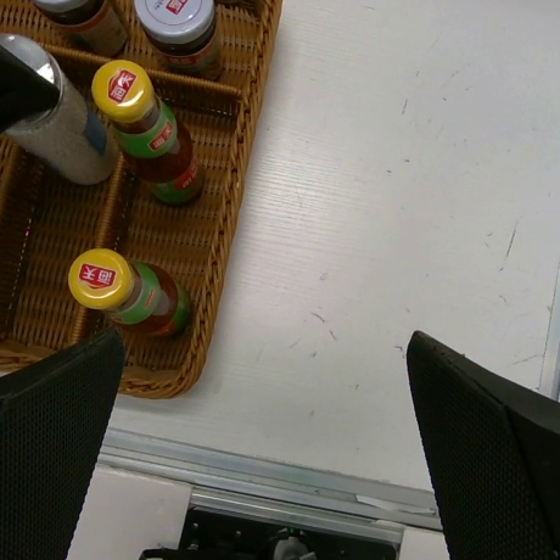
The separation between the fingertips and the jar located at x=177, y=17 measures 32.3 centimeters.
The left-right offset of the wicker tray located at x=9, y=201 with respect to the end effector is 22.6 centimeters to the left.
In the pointing direction, the distance still to close between the jaws and the wicker tray is 22.4 centimeters.
